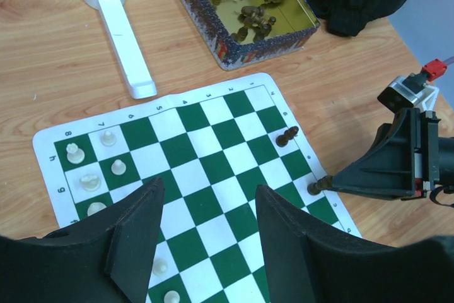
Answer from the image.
The gold tin near (254,26) is located 381 mm from the end effector's fingertips.
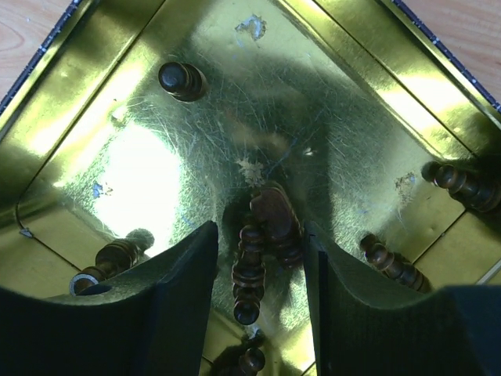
The gold tin near (140,157) is located 66 mm from the end effector's fingertips.
